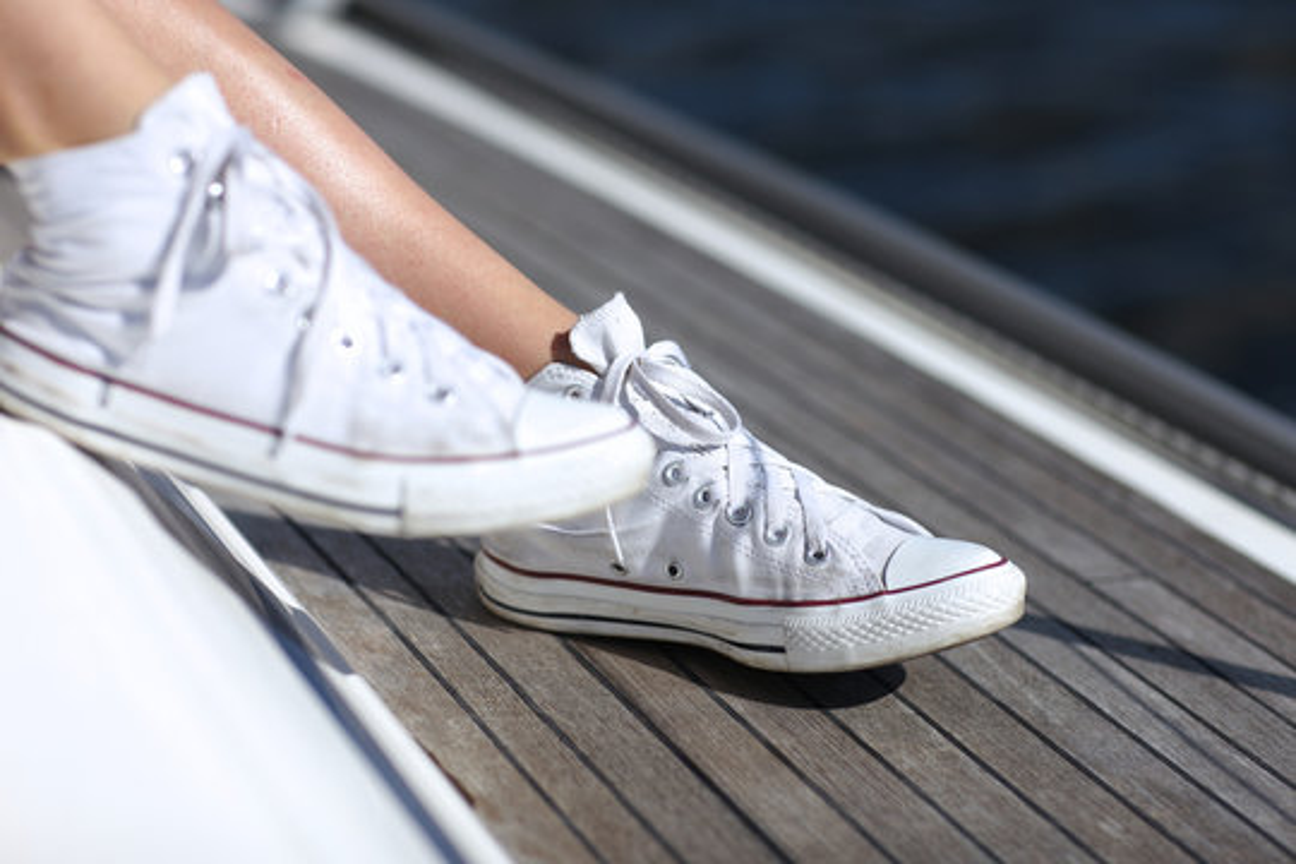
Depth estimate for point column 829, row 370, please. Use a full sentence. Along the camera's viewing axis, point column 829, row 370 is 6.3 feet out.
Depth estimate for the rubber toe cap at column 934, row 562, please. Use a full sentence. Along the camera's viewing axis, the rubber toe cap at column 934, row 562 is 4.4 feet out.
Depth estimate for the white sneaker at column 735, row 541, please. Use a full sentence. Along the camera's viewing axis, the white sneaker at column 735, row 541 is 4.5 feet out.
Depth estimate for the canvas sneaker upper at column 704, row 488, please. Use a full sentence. Along the camera's viewing axis, the canvas sneaker upper at column 704, row 488 is 4.5 feet out.
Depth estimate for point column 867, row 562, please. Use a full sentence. Along the camera's viewing axis, point column 867, row 562 is 4.4 feet out.
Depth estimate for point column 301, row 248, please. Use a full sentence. Along the camera's viewing axis, point column 301, row 248 is 4.1 feet out.
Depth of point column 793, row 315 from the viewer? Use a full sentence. The distance between the lens and point column 793, row 315 is 6.7 feet.
